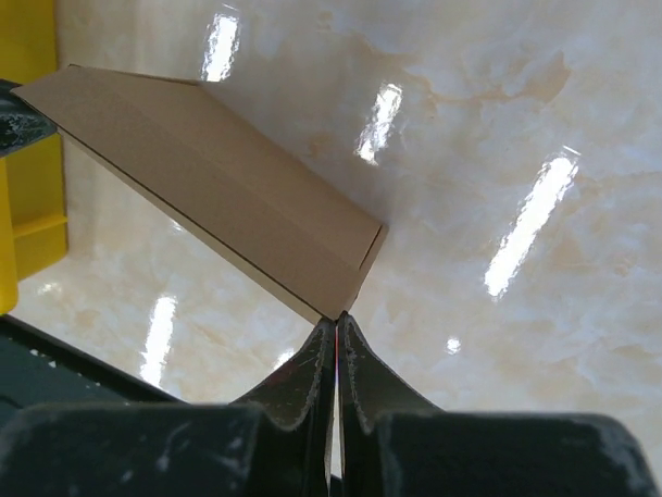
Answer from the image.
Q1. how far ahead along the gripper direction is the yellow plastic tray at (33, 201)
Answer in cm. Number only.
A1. 10.1

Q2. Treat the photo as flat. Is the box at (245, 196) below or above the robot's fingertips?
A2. above

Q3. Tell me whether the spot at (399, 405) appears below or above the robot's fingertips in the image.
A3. below

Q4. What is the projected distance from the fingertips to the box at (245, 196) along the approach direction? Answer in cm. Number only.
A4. 3.6

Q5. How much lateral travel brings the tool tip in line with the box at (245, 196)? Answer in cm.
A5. left by 3.3

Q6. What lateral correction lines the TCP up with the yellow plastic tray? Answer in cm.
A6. left by 17.5

